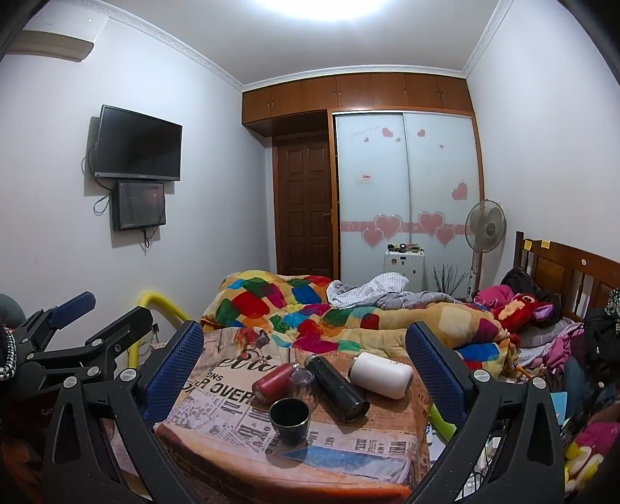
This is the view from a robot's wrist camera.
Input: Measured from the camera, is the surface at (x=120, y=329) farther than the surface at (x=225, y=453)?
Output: No
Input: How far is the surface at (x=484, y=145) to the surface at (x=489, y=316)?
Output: 192.3 cm
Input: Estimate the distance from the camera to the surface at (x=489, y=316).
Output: 72.6 cm
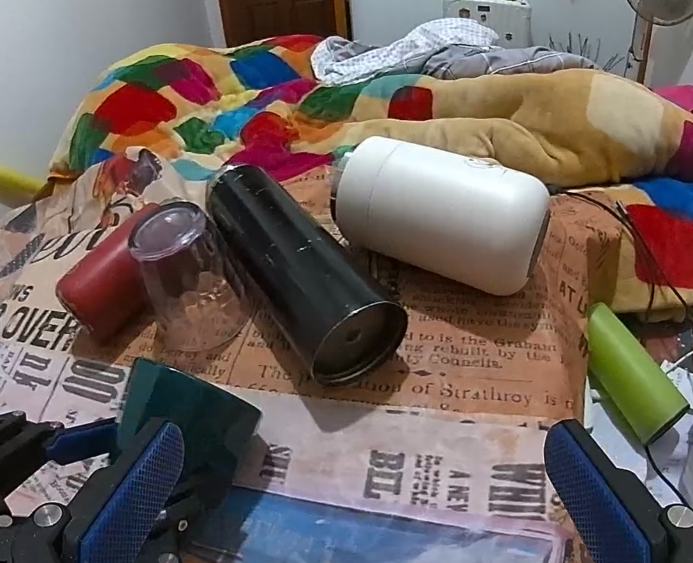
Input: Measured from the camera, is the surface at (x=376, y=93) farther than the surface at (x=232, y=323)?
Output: Yes
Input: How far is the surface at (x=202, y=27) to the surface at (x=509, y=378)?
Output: 296.5 cm
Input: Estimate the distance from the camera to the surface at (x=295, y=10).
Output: 233.8 cm
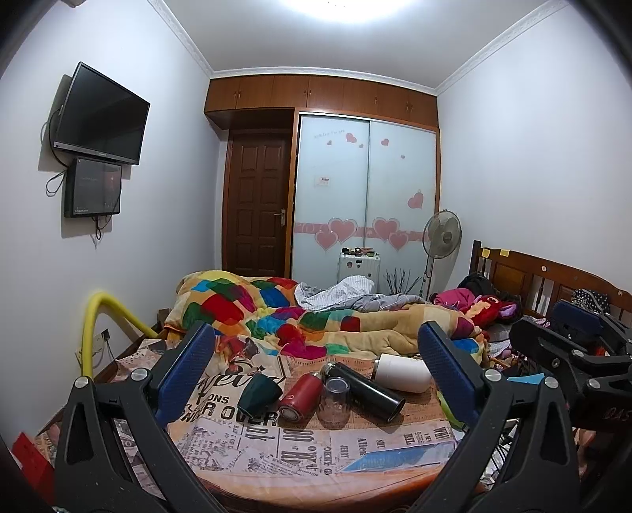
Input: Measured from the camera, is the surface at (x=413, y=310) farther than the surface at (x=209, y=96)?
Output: No
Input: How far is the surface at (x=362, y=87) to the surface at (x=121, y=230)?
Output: 254.3 cm
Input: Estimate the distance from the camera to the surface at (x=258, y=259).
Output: 301.4 cm
